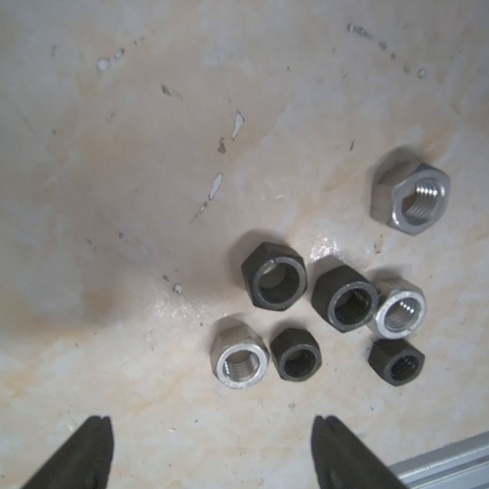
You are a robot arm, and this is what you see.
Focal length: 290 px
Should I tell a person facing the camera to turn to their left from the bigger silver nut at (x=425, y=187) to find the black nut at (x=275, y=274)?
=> no
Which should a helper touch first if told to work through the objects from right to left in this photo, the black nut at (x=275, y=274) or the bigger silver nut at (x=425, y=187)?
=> the bigger silver nut
